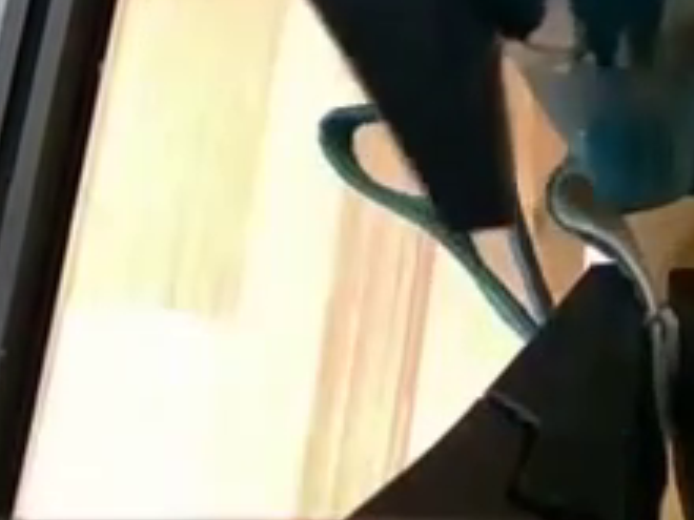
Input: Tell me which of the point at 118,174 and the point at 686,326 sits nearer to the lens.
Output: the point at 686,326
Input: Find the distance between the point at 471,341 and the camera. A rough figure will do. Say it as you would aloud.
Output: two hundred thirty-three millimetres
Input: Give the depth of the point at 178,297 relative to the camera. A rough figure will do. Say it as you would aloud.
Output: two hundred sixty-one millimetres
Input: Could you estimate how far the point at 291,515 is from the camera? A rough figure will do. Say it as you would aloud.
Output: two hundred forty-five millimetres
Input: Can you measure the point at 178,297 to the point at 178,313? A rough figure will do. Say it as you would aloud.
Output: four millimetres
